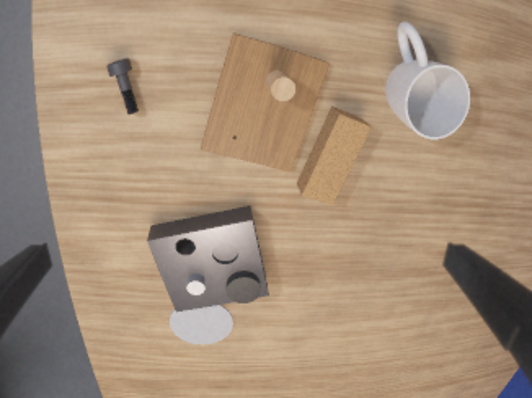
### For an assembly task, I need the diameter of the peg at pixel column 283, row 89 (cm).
2.1 cm

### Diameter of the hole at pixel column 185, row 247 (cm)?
2.2 cm

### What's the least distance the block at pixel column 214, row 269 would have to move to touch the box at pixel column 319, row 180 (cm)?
5.6 cm

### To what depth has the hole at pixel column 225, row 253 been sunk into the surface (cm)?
0.6 cm

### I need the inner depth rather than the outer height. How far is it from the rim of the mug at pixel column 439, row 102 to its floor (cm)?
5.6 cm

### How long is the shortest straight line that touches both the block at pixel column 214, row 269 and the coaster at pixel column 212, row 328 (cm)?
1.1 cm

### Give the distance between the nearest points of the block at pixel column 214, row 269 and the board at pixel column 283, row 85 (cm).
5.2 cm

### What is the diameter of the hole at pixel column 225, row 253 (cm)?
2.9 cm

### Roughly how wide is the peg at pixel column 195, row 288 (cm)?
2.0 cm

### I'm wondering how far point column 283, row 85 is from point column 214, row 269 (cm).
21.5 cm

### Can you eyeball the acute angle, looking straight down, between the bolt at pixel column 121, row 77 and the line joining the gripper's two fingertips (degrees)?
78 deg

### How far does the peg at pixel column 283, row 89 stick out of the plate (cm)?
4.0 cm

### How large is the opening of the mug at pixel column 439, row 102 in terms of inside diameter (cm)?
6.8 cm

